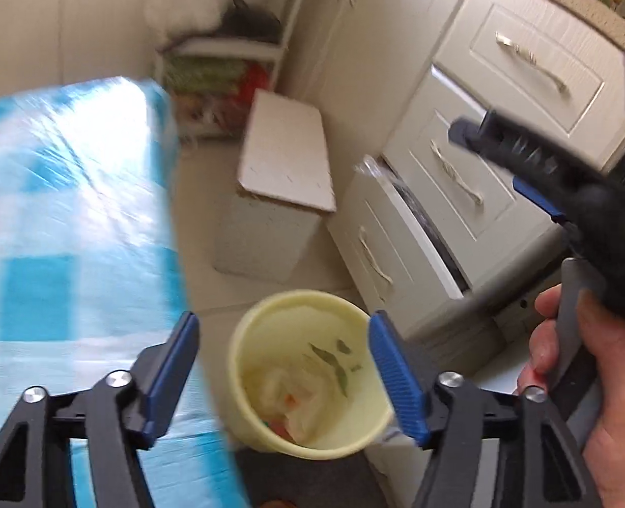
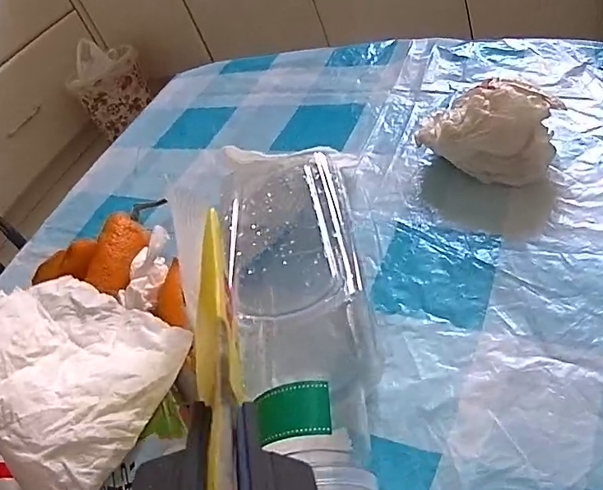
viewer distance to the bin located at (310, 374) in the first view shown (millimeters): 533
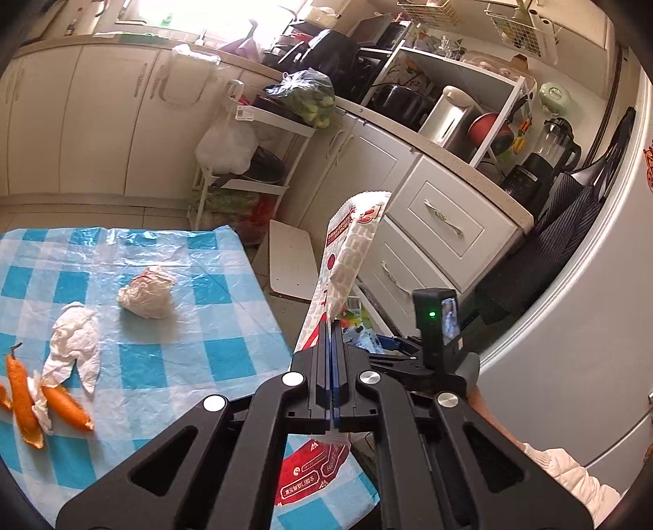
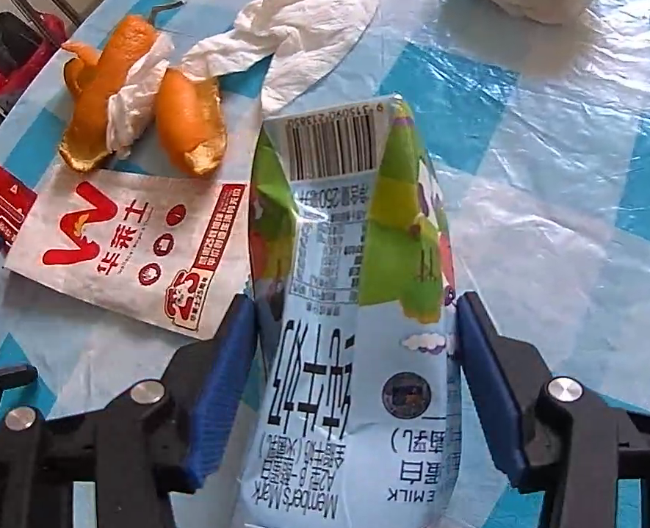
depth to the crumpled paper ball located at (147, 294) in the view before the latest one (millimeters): 243
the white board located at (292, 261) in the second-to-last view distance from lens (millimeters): 797
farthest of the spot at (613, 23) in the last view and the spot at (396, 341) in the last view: spot at (613, 23) in the last view
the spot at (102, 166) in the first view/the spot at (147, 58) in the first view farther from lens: spot at (147, 58) in the first view
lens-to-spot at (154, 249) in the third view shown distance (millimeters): 332
